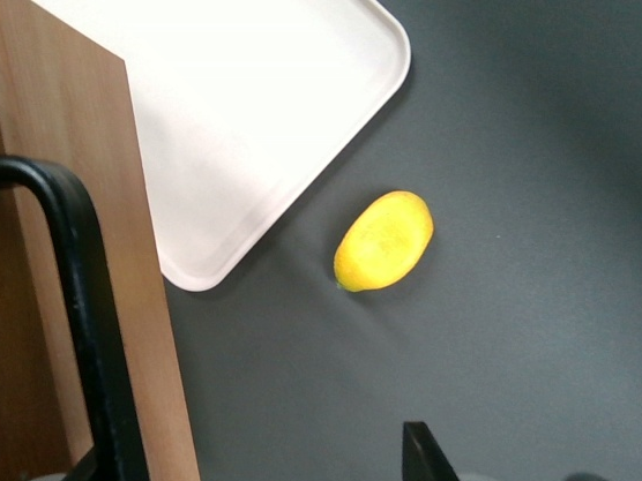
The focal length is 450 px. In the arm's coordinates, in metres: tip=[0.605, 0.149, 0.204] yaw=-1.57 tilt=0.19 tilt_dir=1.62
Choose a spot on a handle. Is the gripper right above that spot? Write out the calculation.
Handle: pixel (95, 345)
Going straight down, the gripper lands at: (335, 303)
Gap right in the picture ≈ -0.030 m
Gap up in the picture ≈ 0.043 m, after correcting for the viewing angle (in raw pixels, the point is below the landing spot)
Picture right, in the arm's axes = (cos(yaw), sin(yaw)) = (cos(-1.57), sin(-1.57)) = (0.001, -1.000)
Picture up, in the arm's axes = (-sin(yaw), cos(yaw)) = (1.000, 0.001)
Move = gap right * picture right + gap up * picture up = -0.030 * (0.001, -1.000) + 0.043 * (1.000, 0.001) = (0.043, 0.030) m
Target = tip + move = (0.605, 0.149) + (0.043, 0.030) = (0.648, 0.179) m
Length of the move = sqrt(0.043^2 + 0.030^2) = 0.052 m
Lined up (within 0.02 m)? 0.052 >= 0.02, so no
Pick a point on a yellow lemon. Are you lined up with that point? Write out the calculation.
Yellow lemon: pixel (386, 239)
Going straight down, the gripper lands at: (335, 303)
Gap right in the picture ≈ 0.041 m
Gap up in the picture ≈ 0.056 m
Picture right, in the arm's axes = (cos(yaw), sin(yaw)) = (cos(-1.57), sin(-1.57)) = (0.001, -1.000)
Picture up, in the arm's axes = (-sin(yaw), cos(yaw)) = (1.000, 0.001)
Move = gap right * picture right + gap up * picture up = 0.041 * (0.001, -1.000) + 0.056 * (1.000, 0.001) = (0.056, -0.041) m
Target = tip + move = (0.605, 0.149) + (0.056, -0.041) = (0.661, 0.108) m
Length of the move = sqrt(0.056^2 + (-0.041)^2) = 0.069 m
Lined up (within 0.02 m)? 0.069 >= 0.02, so no
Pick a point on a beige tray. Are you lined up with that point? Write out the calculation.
Beige tray: pixel (255, 104)
Going straight down, the gripper lands at: (335, 303)
Gap right in the picture ≈ -0.063 m
Gap up in the picture ≈ 0.164 m
Picture right, in the arm's axes = (cos(yaw), sin(yaw)) = (cos(-1.57), sin(-1.57)) = (0.001, -1.000)
Picture up, in the arm's axes = (-sin(yaw), cos(yaw)) = (1.000, 0.001)
Move = gap right * picture right + gap up * picture up = -0.063 * (0.001, -1.000) + 0.164 * (1.000, 0.001) = (0.164, 0.063) m
Target = tip + move = (0.605, 0.149) + (0.164, 0.063) = (0.769, 0.212) m
Length of the move = sqrt(0.164^2 + 0.063^2) = 0.176 m
Lined up (within 0.02 m)? 0.176 >= 0.02, so no
